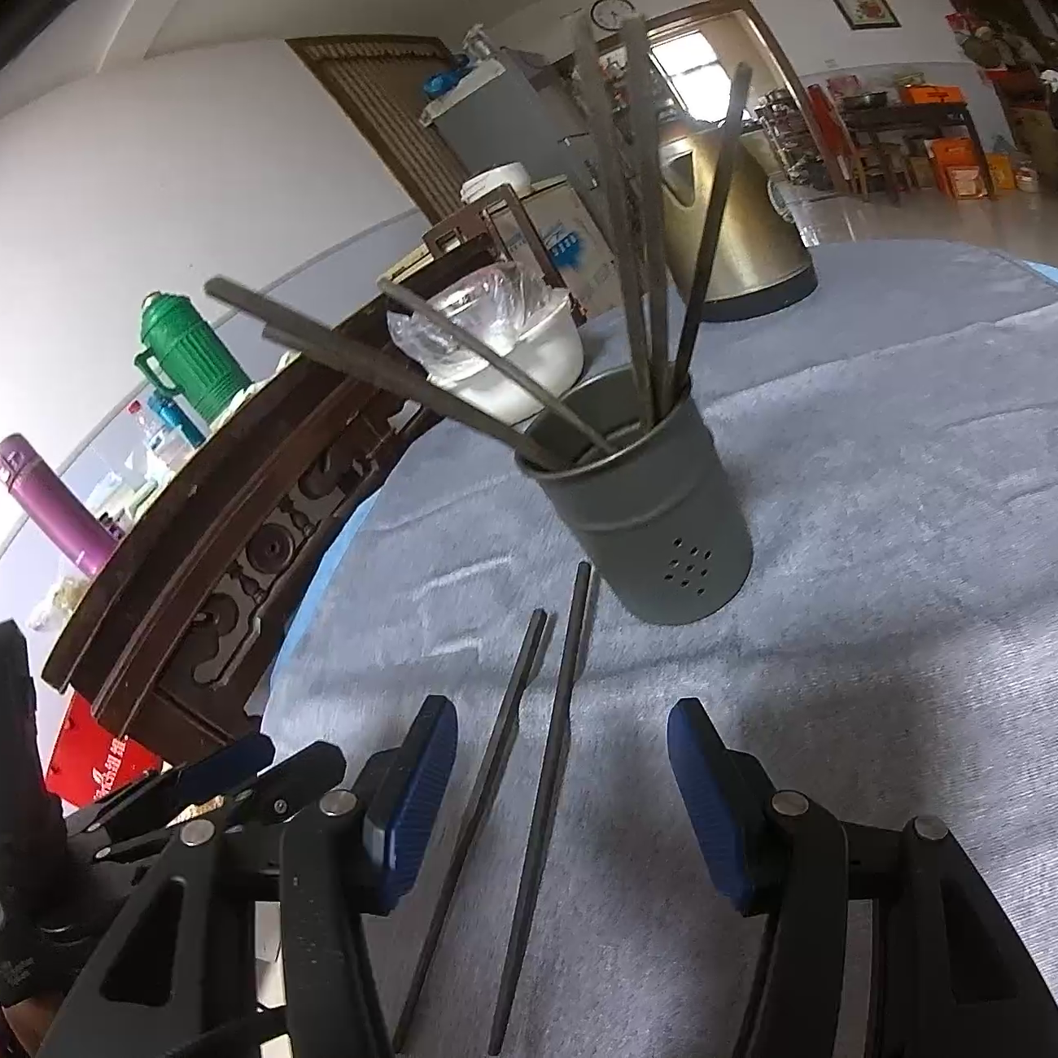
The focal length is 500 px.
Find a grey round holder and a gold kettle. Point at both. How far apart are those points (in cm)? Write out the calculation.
Grey round holder: at (653, 512), depth ≈ 18.6 cm
Gold kettle: at (762, 269), depth ≈ 38.0 cm
Offset in the image plane ≈ 30.8 cm
Depth offset = 38.0 - 18.6 = 19.4 cm
Distance = √(offset in the image plane² + depth offset²) = √(30.8² + 19.4²) = 36.4 cm
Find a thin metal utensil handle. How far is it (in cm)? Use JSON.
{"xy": [558, 729], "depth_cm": 22.2}
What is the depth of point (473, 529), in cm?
40.1
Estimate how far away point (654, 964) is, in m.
0.133
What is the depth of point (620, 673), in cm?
23.0
